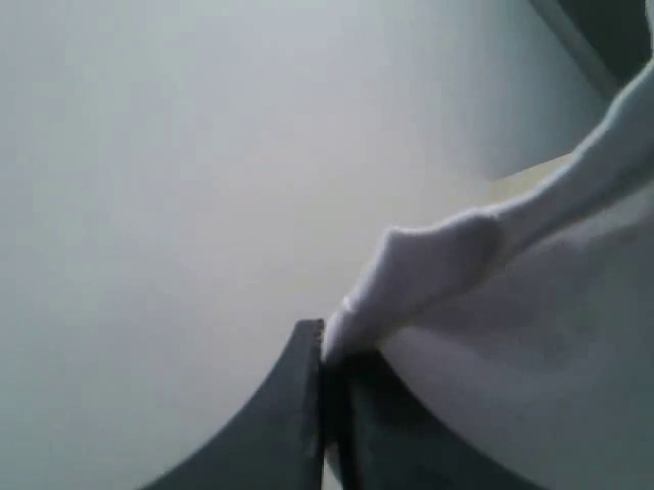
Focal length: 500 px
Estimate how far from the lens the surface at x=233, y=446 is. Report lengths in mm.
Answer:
68 millimeters
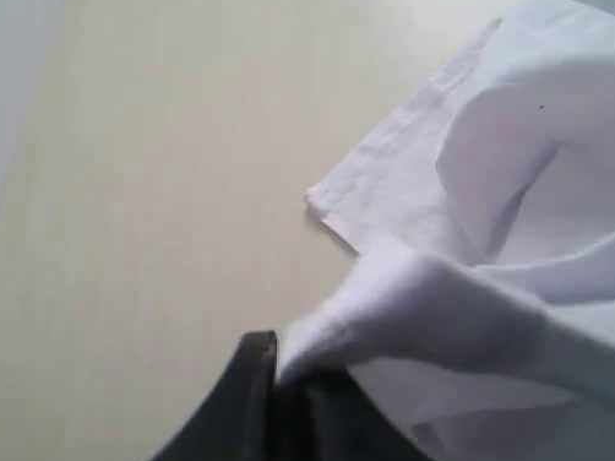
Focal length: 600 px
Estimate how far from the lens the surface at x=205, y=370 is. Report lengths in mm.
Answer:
386 millimeters
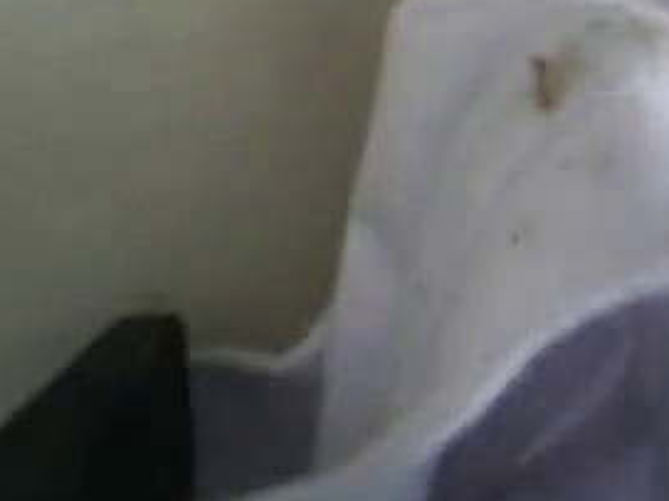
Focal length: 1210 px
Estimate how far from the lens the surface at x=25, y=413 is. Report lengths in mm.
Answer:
99 millimeters
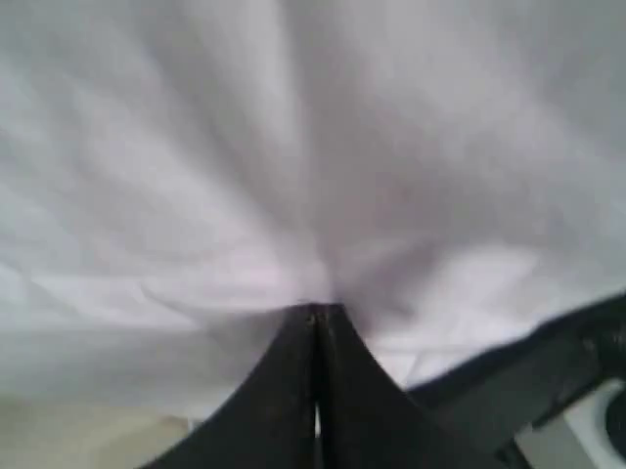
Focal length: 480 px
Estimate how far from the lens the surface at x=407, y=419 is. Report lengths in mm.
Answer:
70 millimeters
